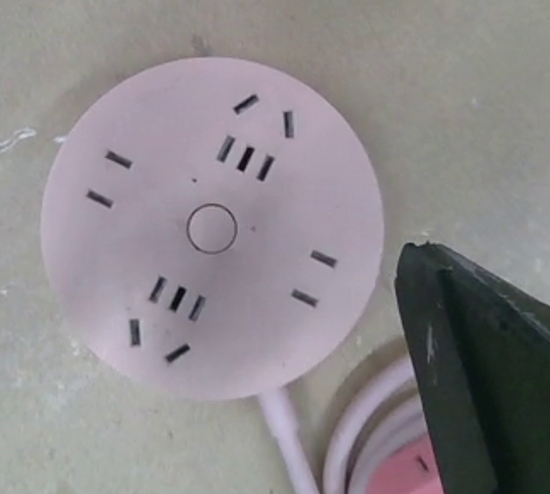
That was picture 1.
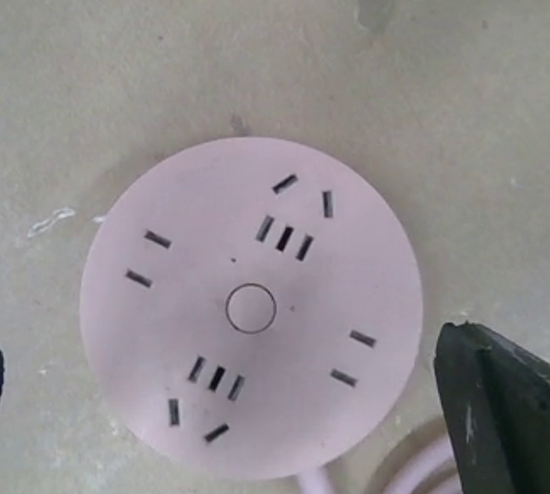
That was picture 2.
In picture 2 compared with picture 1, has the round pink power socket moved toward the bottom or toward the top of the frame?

toward the bottom

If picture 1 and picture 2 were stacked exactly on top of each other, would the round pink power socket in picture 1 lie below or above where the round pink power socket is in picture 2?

above

